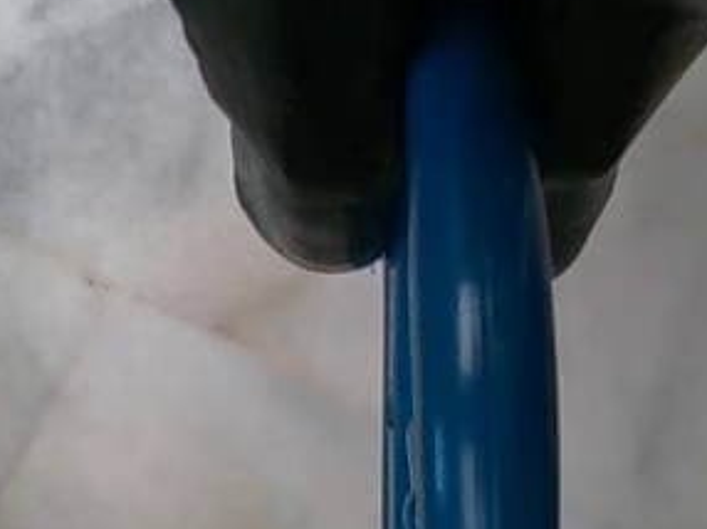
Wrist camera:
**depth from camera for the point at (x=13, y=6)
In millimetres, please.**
Its depth is about 671 mm.

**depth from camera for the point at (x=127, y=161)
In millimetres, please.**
Its depth is about 686 mm.

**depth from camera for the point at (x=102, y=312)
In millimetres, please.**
Its depth is about 703 mm.

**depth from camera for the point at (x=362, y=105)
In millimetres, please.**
Its depth is about 67 mm.

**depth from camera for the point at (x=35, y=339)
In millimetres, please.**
Its depth is about 708 mm.

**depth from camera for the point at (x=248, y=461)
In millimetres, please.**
Its depth is about 710 mm.

